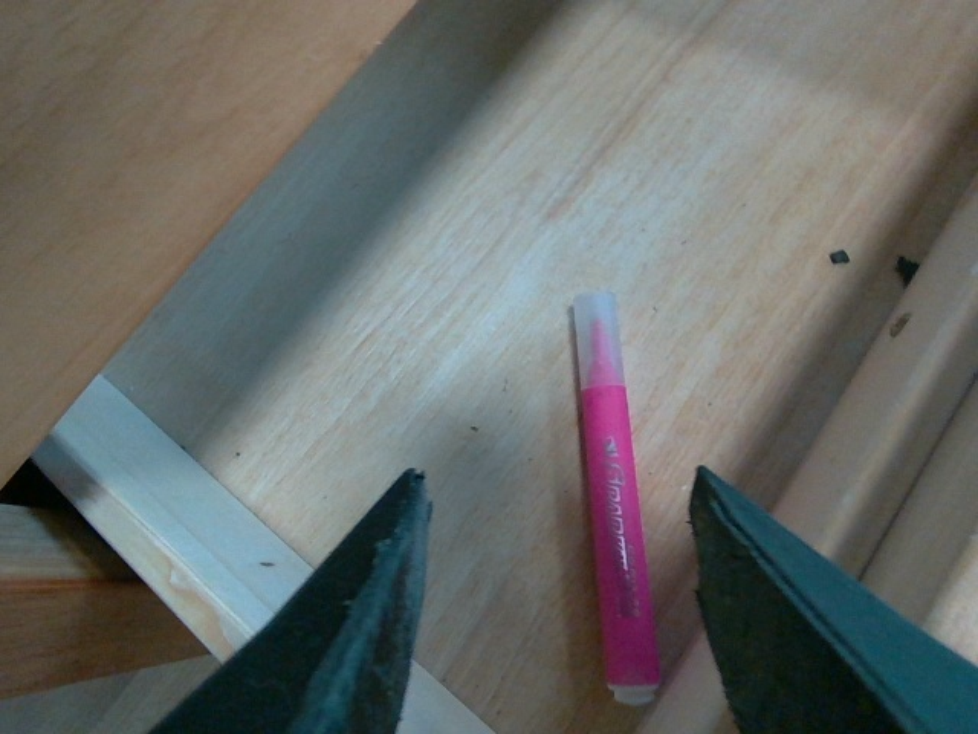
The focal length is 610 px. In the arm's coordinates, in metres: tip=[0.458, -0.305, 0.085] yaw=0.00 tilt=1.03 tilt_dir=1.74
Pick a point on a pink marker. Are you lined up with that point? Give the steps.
Pink marker: pixel (615, 535)
Going straight down, the gripper lands at: (594, 594)
Error right in the image: about 0.008 m
Error up in the image: about 0.017 m
Image right, in the arm's axes = (cos(yaw), sin(yaw)) = (cos(0.00), sin(0.00)) = (1.000, 0.000)
Image up, in the arm's axes = (-sin(yaw), cos(yaw)) = (0.000, 1.000)
Move = error right * image right + error up * image up = 0.008 * (1.000, 0.000) + 0.017 * (0.000, 1.000) = (0.008, 0.017) m
Target = tip + move = (0.458, -0.305) + (0.008, 0.017) = (0.466, -0.288) m
Distance to move = sqrt(0.008^2 + 0.017^2) = 0.019 m
Lined up (within 0.02 m)? 0.019 < 0.02, so yes
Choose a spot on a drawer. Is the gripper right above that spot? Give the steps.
Drawer: pixel (460, 306)
Going straight down, the gripper lands at: (594, 594)
Error right in the image: about -0.046 m
Error up in the image: about 0.110 m
Image right, in the arm's axes = (cos(yaw), sin(yaw)) = (cos(0.00), sin(0.00)) = (1.000, 0.000)
Image up, in the arm's axes = (-sin(yaw), cos(yaw)) = (0.000, 1.000)
Move = error right * image right + error up * image up = -0.046 * (1.000, 0.000) + 0.110 * (0.000, 1.000) = (-0.046, 0.110) m
Target = tip + move = (0.458, -0.305) + (-0.046, 0.110) = (0.412, -0.195) m
Distance to move = sqrt((-0.046)^2 + 0.110^2) = 0.119 m
Lined up (within 0.02 m)? 0.119 >= 0.02, so no
